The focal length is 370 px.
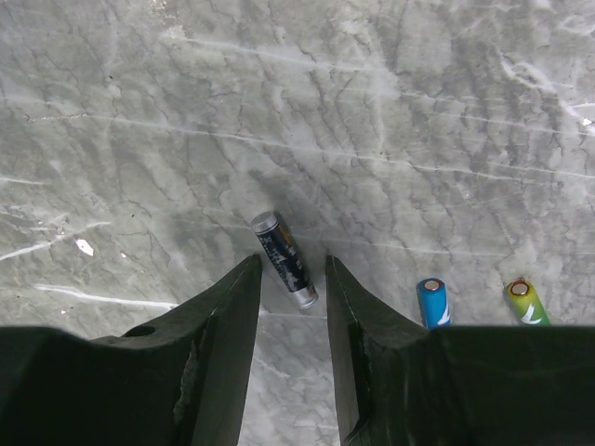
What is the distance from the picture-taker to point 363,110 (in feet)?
0.41

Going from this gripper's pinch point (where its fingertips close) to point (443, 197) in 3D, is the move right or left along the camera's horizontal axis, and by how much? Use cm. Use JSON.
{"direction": "right", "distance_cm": 5.8}

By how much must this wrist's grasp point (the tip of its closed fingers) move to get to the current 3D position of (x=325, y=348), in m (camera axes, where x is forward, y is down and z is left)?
(0.023, 0.042, -0.015)

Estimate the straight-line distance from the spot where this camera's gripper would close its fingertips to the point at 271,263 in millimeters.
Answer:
9

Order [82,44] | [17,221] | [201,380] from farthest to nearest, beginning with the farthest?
[17,221]
[82,44]
[201,380]

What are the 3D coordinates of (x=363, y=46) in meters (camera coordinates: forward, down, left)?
(0.116, -0.056, -0.019)

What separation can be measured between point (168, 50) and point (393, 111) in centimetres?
7.7

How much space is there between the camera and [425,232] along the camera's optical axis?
145mm

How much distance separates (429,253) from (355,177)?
0.05m

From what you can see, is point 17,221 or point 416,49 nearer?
point 416,49

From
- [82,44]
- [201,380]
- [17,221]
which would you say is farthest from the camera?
[17,221]

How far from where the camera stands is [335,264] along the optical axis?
133mm

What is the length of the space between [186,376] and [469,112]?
0.388 ft

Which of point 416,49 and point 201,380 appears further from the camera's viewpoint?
point 416,49

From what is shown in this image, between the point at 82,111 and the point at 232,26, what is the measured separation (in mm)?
60

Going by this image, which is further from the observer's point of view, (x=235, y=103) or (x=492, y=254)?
(x=492, y=254)

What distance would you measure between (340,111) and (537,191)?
3.22 inches

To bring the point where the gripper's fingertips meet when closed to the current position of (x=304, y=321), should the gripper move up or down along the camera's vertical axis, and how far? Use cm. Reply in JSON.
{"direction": "down", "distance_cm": 2.7}

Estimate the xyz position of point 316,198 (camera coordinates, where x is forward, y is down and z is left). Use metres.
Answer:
(0.139, -0.009, -0.005)

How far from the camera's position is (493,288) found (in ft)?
0.52

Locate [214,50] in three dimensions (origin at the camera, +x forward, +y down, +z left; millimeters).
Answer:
(117, -55, 29)

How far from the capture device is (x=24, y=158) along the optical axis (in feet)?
0.43

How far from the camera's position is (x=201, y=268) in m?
0.15

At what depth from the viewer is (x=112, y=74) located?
0.12 meters

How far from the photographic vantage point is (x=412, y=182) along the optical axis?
0.14 m

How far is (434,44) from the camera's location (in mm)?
116

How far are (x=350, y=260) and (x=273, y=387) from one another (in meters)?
0.08
